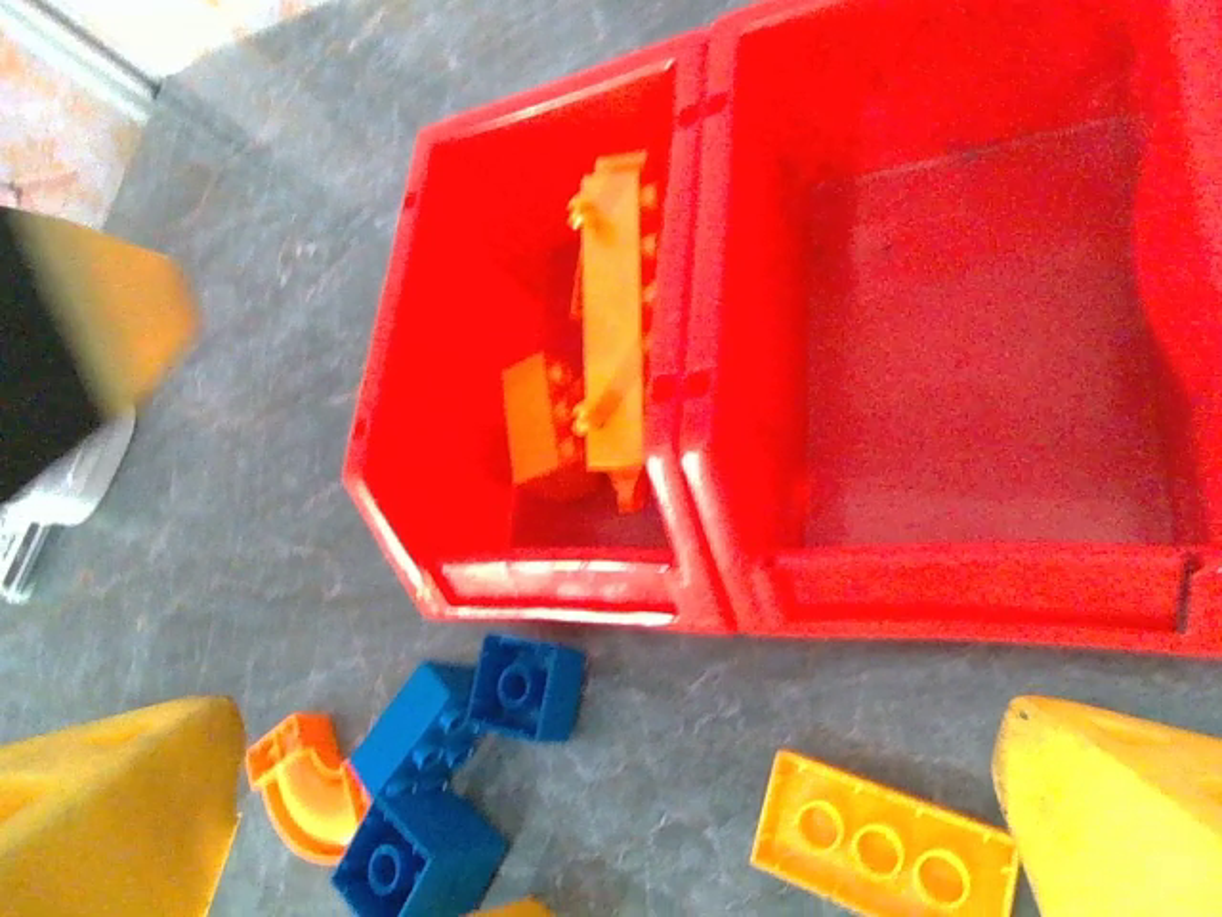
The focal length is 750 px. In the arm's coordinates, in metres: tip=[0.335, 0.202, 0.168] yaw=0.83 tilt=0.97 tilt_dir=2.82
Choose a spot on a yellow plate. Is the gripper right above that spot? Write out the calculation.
Yellow plate: pixel (883, 841)
Going straight down, the gripper lands at: (883, 751)
Error right in the picture ≈ -0.001 m
Error up in the picture ≈ -0.023 m
Picture right, in the arm's axes = (cos(yaw), sin(yaw)) = (cos(0.83), sin(0.83)) = (0.675, 0.738)
Picture up, in the arm's axes = (-sin(yaw), cos(yaw)) = (-0.738, 0.675)
Move = error right * picture right + error up * picture up = -0.001 * (0.675, 0.738) + (-0.023) * (-0.738, 0.675) = (0.016, -0.016) m
Target = tip + move = (0.335, 0.202) + (0.016, -0.016) = (0.351, 0.186) m
Distance to move = sqrt(0.016^2 + (-0.016)^2) = 0.023 m
Lined up (within 0.02 m)? 0.023 >= 0.02, so no
